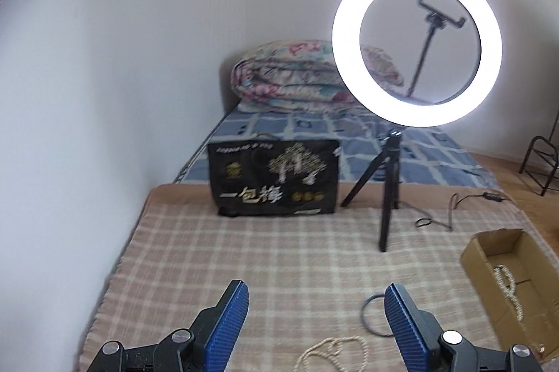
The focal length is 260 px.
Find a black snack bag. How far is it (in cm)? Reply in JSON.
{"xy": [254, 176], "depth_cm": 44.4}
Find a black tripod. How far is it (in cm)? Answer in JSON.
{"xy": [391, 148], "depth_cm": 39.6}
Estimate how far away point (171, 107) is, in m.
0.546
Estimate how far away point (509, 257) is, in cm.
41.9
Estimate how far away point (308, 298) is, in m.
0.355
